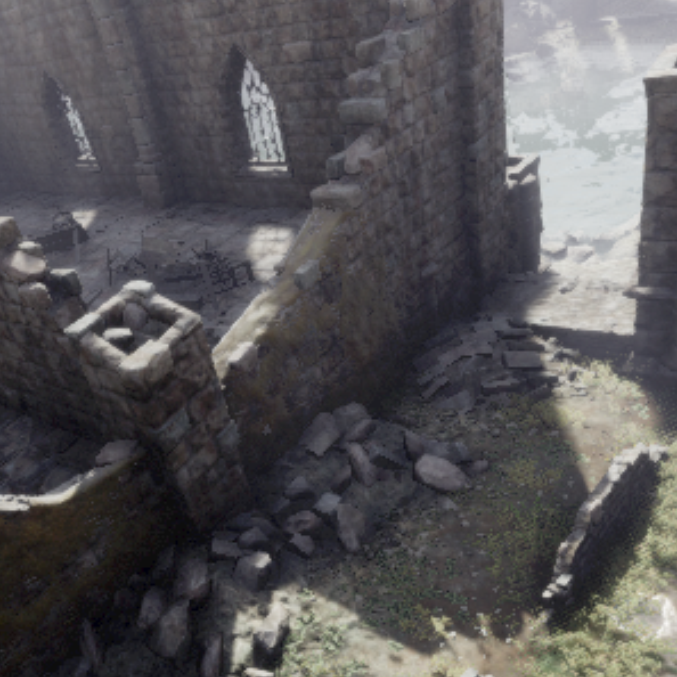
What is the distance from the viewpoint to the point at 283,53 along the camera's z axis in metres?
17.9

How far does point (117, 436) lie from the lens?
10750 mm

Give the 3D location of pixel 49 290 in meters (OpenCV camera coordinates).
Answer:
(-4.53, -0.74, 10.93)

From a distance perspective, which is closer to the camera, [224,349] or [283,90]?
[224,349]

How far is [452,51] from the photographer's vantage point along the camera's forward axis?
50.1 feet

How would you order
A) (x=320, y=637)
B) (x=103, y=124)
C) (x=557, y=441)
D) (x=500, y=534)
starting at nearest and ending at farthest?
(x=320, y=637) < (x=500, y=534) < (x=557, y=441) < (x=103, y=124)

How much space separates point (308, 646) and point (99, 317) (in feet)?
18.0

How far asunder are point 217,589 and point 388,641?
8.36 ft

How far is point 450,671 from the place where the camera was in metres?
9.15

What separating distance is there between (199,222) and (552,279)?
9464 millimetres

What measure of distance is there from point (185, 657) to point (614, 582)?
230 inches

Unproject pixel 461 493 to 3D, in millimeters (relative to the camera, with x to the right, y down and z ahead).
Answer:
(1959, 2619, 12356)

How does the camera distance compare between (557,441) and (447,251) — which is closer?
(557,441)

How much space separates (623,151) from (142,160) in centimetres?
2136

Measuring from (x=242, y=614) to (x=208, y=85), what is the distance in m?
14.5

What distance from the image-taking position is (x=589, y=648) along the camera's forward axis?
9.30 m

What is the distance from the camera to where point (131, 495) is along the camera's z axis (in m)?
10.2

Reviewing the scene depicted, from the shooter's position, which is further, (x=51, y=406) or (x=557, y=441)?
(x=557, y=441)

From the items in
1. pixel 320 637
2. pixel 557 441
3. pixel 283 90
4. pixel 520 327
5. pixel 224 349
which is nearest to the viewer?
pixel 320 637

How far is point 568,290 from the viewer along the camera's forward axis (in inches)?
689

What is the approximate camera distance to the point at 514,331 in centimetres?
1632

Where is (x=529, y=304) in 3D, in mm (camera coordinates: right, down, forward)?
(4157, -669, 17544)

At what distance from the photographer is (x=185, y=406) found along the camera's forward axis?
10.3 meters
